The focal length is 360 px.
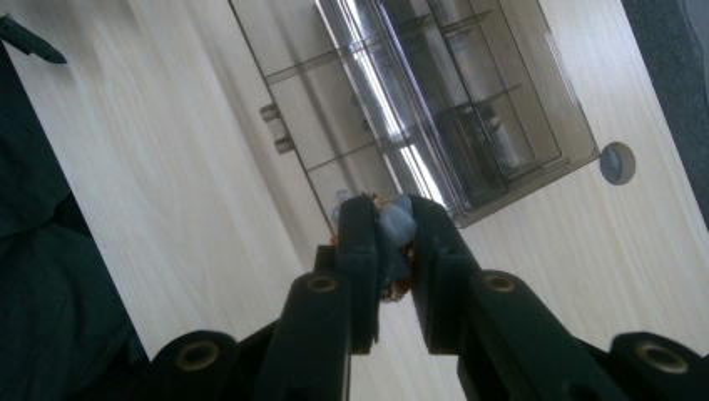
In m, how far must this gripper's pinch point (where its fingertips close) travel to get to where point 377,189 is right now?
0.242

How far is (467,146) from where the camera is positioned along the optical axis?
261 millimetres

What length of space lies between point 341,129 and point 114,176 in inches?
8.00

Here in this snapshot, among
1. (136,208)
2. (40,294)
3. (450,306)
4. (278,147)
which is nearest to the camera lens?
(450,306)

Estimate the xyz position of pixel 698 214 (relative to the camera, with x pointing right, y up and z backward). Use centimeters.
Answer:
(41.0, -1.7, -43.0)

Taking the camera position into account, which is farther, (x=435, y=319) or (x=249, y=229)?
(x=249, y=229)

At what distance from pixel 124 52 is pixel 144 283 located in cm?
20.2

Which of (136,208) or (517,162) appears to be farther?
(517,162)

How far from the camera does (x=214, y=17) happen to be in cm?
33.1

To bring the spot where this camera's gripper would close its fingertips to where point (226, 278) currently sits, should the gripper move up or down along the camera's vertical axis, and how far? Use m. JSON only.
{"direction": "down", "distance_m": 0.063}

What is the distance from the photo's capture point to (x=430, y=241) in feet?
0.267

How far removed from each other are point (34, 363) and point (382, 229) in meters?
0.449

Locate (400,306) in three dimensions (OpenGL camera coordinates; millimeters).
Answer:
(45, -103, -353)

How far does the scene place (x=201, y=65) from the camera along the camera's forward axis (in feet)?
1.072

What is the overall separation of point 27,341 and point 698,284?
2.396 ft

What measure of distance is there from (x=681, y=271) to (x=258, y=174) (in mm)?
490

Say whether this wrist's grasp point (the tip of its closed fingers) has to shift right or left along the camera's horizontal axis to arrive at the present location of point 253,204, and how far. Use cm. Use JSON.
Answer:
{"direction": "left", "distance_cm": 10.0}

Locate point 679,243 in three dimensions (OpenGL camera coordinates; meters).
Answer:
(0.382, -0.050, -0.423)

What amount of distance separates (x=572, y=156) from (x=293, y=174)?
0.767ft

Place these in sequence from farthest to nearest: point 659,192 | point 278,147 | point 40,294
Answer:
point 659,192, point 40,294, point 278,147

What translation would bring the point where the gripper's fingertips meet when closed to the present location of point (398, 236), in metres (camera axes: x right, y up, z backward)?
(0.002, -0.002, 0.023)

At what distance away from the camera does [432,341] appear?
0.080 meters

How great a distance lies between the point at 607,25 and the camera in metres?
0.414

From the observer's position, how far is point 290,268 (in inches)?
13.15

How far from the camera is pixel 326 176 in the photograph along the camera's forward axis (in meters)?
0.344

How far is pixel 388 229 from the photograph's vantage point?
0.091 meters

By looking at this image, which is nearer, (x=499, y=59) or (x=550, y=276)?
(x=499, y=59)
